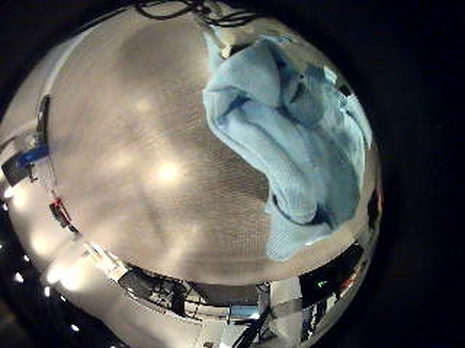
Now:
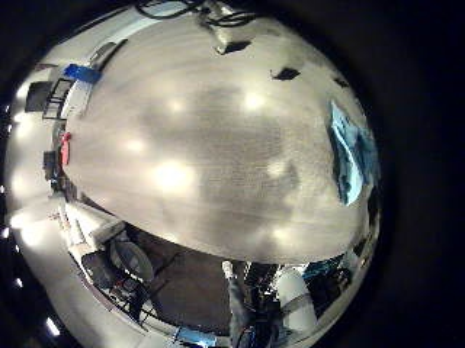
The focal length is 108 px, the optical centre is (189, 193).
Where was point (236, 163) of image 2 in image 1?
[140, 225]
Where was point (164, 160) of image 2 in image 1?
[108, 225]
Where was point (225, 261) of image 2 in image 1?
hidden
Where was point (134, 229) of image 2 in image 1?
hidden
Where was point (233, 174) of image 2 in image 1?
[145, 234]
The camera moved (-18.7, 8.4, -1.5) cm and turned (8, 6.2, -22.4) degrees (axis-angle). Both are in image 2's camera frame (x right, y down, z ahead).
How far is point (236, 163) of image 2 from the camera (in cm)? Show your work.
Same point in image 1: (140, 225)
Lens distortion: small
With the camera's turn undone = (140, 225) rotated by (-8, -6.2, 22.4) degrees = (110, 218)
Shift in x = 110 - 236 = -126 px
Pixels from centre = 110 - 189 = -79 px
Depth = (focal length * move right - pixels from centre * move ahead) / shift = (108 * (-18.7) - (-79) * (-1.5)) / (-126) = (-2019.6 - 118.5) / (-126) = -2138.1 / (-126) = 17.0 cm
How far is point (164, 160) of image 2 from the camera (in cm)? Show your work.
Same point in image 1: (108, 225)
Lens distortion: too large to triangulate
Estimated depth ~ 19.9 cm
